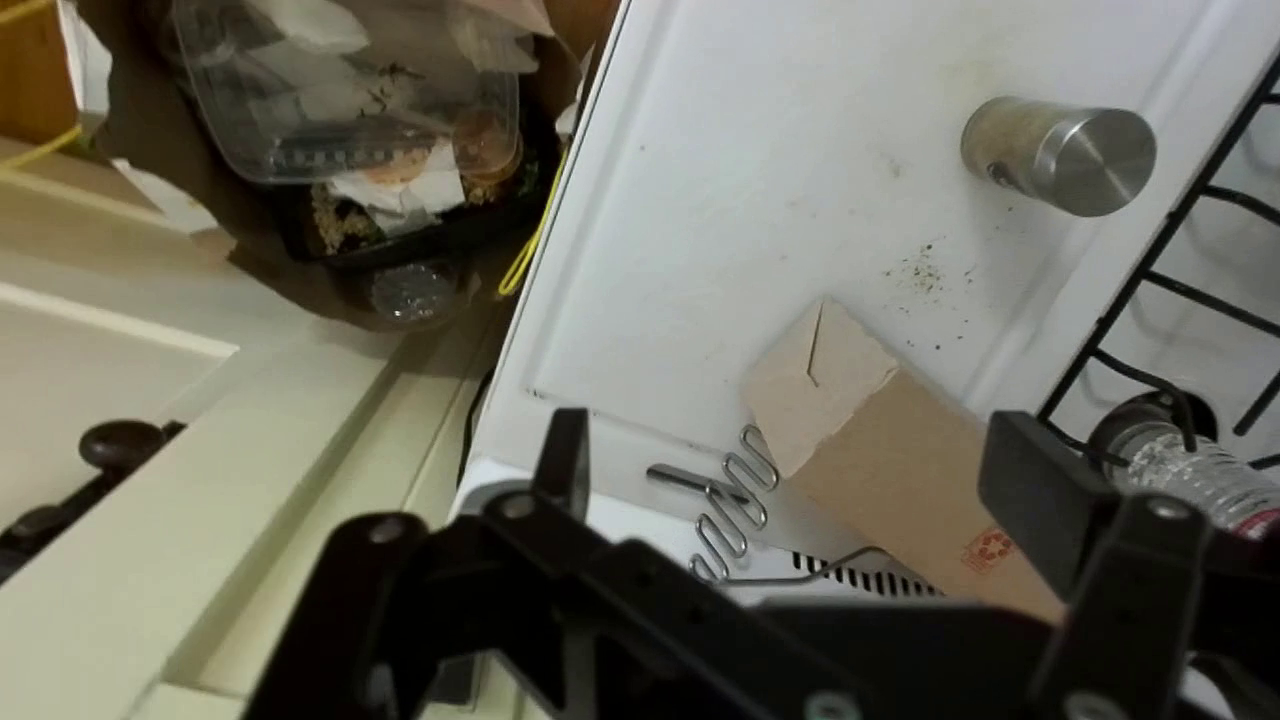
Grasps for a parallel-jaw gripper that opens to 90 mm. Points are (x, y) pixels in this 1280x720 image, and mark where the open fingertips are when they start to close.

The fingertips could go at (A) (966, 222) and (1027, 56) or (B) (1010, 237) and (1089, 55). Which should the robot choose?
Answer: B

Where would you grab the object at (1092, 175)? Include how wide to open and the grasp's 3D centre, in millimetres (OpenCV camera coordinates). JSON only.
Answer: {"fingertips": [[1033, 226], [1097, 78]], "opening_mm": 67, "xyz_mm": [190, -94, 333]}

